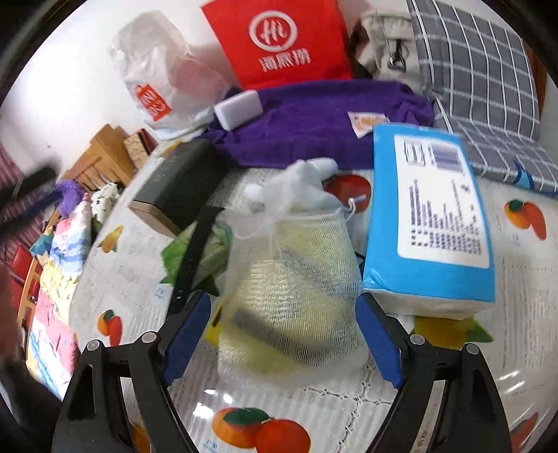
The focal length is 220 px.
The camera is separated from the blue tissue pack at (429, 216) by 0.108 meters.
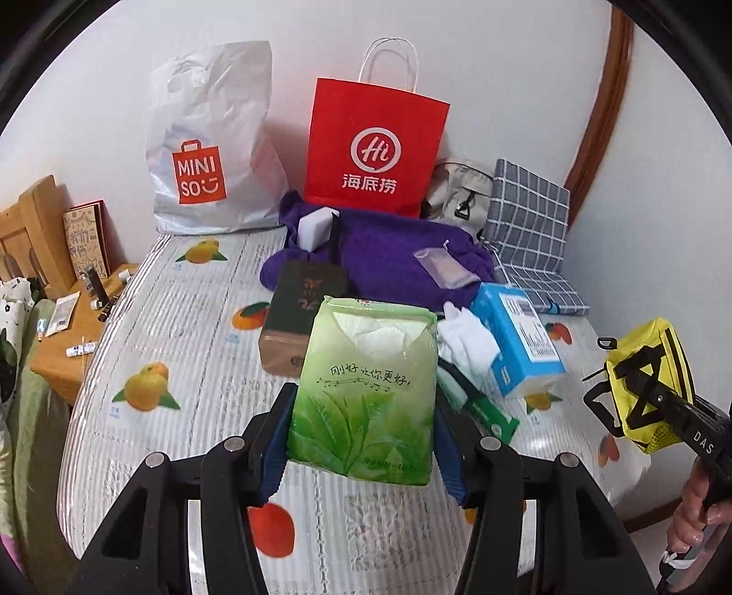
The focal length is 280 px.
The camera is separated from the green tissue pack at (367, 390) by 0.099 meters.
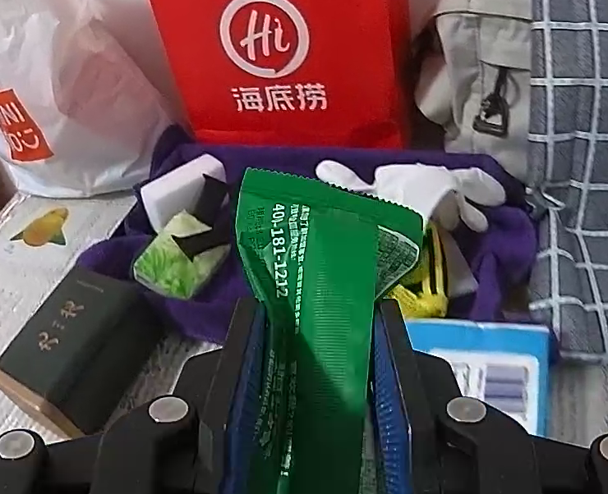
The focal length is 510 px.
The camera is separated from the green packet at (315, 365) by 0.109 meters.
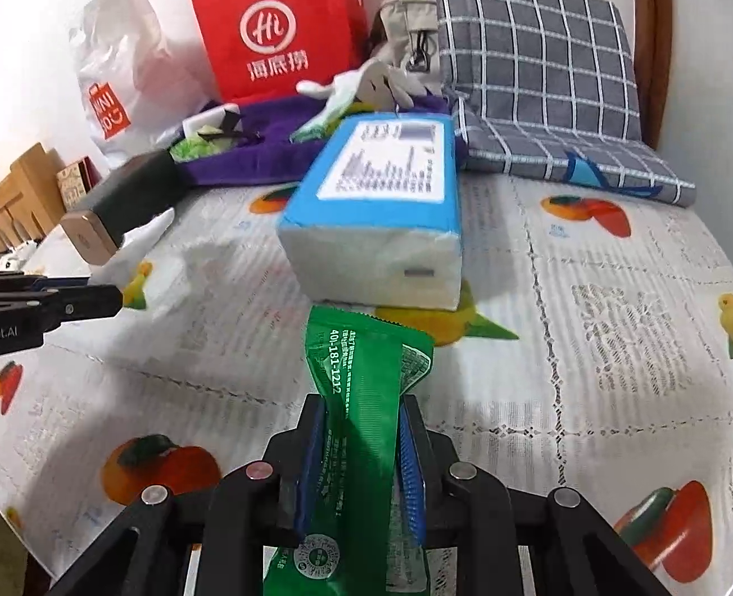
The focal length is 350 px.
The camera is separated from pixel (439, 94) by 0.391 meters.
